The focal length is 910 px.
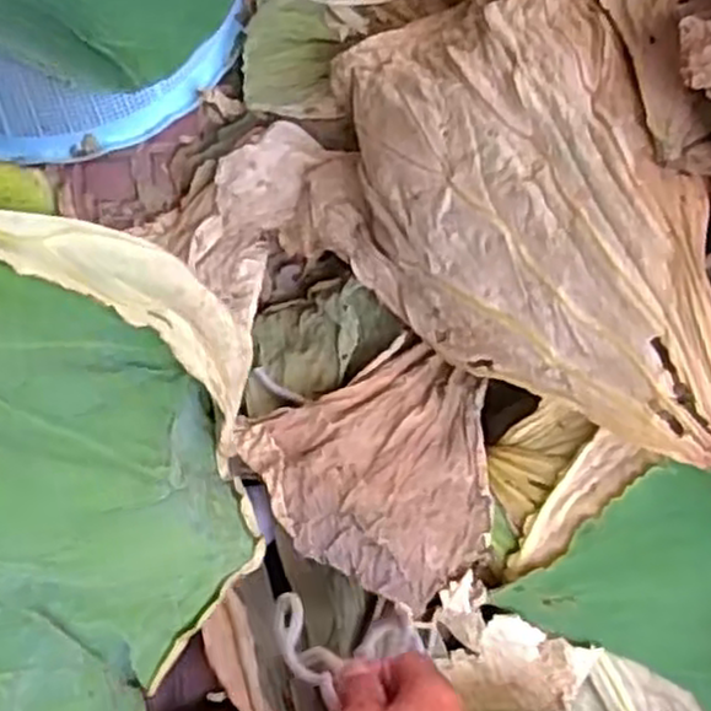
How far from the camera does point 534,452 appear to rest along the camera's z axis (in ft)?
1.982

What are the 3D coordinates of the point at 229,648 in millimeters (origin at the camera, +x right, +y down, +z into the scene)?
(-81, 187, 571)

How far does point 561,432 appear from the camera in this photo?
60.3 centimetres

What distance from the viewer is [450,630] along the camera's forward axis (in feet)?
2.007

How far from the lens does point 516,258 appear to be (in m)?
0.562

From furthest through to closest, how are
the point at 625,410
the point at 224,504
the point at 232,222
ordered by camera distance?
1. the point at 232,222
2. the point at 625,410
3. the point at 224,504

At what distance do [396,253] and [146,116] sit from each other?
0.271 meters

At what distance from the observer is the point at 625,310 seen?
0.531 m

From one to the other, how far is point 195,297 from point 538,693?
395 mm

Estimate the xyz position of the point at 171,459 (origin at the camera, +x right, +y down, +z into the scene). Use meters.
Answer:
(-0.067, 0.038, 0.328)

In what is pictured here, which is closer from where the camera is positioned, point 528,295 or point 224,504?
point 224,504

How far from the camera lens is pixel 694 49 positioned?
485mm

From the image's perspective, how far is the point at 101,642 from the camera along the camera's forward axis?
336 mm

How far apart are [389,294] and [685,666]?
31.0 cm

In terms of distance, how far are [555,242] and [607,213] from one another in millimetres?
33

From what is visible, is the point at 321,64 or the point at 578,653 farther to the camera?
the point at 321,64

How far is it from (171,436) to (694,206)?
342mm

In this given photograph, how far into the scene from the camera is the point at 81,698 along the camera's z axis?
33.3 centimetres

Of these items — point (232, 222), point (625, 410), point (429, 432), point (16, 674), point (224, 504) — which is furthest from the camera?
point (232, 222)

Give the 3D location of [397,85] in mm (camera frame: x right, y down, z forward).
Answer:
(26, -176, 601)

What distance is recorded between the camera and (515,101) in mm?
561

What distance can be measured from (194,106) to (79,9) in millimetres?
126
